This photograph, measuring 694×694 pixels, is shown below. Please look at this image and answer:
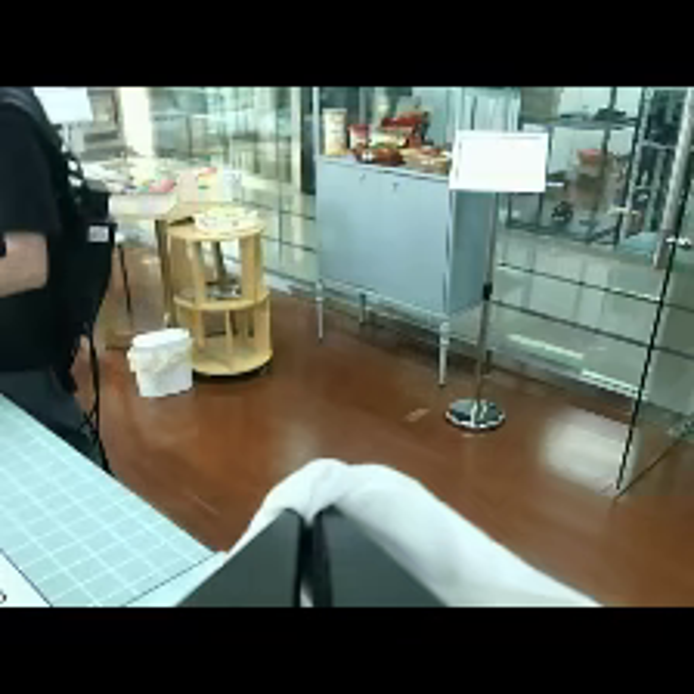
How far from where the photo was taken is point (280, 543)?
162mm

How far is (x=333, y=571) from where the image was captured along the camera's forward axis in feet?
0.50

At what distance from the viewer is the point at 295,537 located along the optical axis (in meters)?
0.17

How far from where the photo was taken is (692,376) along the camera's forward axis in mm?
3520

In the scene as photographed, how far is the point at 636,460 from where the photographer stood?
3577mm

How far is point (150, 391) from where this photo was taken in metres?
4.63
